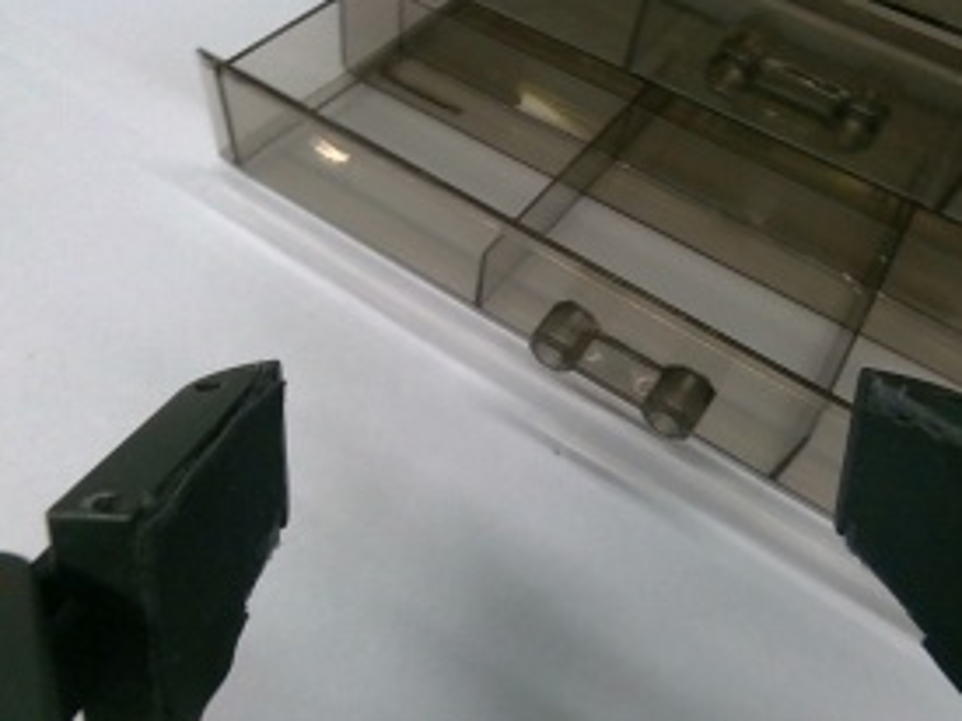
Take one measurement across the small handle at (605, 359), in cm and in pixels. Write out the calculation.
Physical size ≈ 3.4 cm
Edge pixels: (543, 322), (699, 415)
Size in the image = √((699 - 543)² + (415 - 322)²) = 182 px
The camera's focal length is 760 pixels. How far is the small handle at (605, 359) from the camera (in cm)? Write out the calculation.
Depth = focal length · physical size / size in the image = 760 · 3.4 / 182 = 14.2 cm
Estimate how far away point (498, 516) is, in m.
0.144
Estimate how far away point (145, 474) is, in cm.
6.5
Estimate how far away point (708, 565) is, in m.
0.142
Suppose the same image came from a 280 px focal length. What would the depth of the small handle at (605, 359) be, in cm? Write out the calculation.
Depth = focal length · physical size / size in the image = 280 · 3.4 / 182 = 5.2 cm
